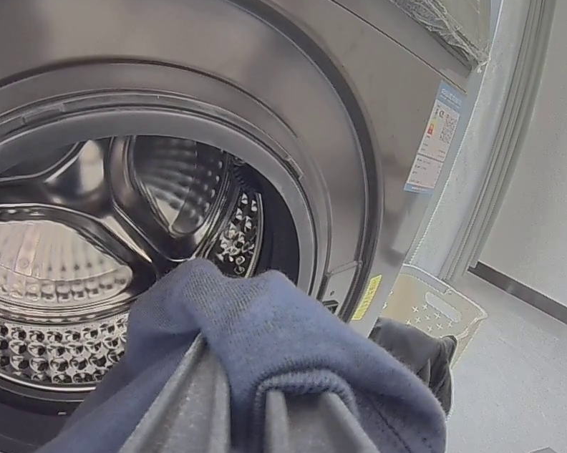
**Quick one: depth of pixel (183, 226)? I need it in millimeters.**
582

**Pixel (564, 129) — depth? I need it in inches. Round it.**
73

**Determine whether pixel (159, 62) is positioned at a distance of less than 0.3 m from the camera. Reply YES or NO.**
YES.

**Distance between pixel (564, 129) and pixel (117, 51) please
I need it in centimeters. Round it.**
246

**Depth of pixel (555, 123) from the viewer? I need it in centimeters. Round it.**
188

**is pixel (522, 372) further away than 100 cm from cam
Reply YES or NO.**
YES.

